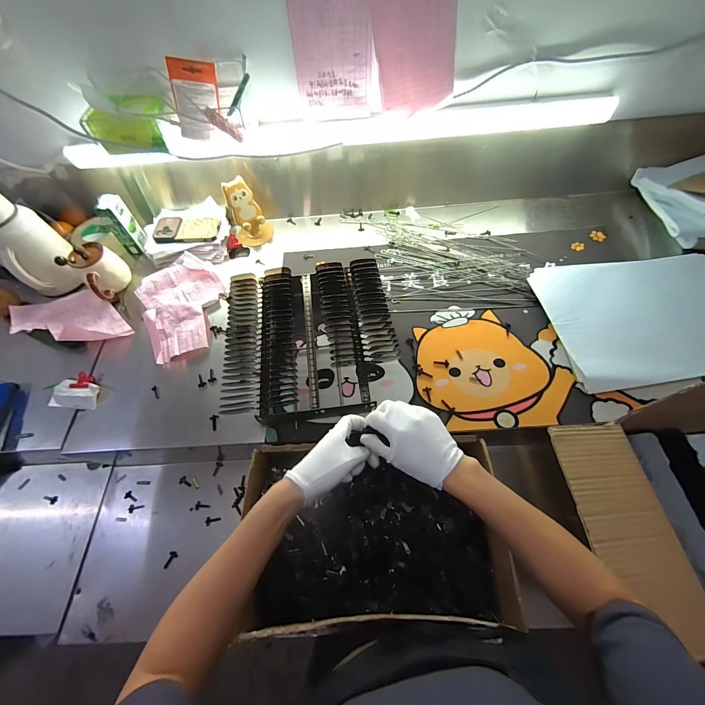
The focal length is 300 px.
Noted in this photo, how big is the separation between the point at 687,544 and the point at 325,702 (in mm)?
568

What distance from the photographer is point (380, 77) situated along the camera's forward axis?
0.58 metres

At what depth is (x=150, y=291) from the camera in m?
0.69

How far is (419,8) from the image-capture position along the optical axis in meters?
0.51

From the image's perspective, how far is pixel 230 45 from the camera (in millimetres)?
554

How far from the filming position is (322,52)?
22.00 inches

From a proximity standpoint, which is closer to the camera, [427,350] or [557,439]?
[557,439]

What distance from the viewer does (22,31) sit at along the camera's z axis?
0.53 meters

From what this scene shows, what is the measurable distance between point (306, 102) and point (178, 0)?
0.786 ft

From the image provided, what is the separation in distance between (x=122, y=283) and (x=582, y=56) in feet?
3.58

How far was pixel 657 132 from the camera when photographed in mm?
735

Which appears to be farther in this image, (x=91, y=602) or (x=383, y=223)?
(x=383, y=223)

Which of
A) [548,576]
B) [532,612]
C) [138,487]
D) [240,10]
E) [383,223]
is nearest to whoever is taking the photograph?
[548,576]

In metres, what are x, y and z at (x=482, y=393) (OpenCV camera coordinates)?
(0.243, 0.076, 0.567)

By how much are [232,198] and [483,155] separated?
69.1cm

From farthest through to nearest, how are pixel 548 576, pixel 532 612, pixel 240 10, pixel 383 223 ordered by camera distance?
pixel 383 223
pixel 240 10
pixel 532 612
pixel 548 576

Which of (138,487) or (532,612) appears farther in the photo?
(138,487)

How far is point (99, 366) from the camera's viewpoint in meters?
0.65

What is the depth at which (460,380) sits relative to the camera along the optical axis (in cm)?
58.1

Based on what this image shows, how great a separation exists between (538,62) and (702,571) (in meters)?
0.90

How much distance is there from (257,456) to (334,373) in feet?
0.67

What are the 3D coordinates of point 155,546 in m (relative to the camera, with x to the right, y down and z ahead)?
(-0.386, 0.379, 0.596)

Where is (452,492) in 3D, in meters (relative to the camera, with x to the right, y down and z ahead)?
(0.119, 0.166, 0.362)
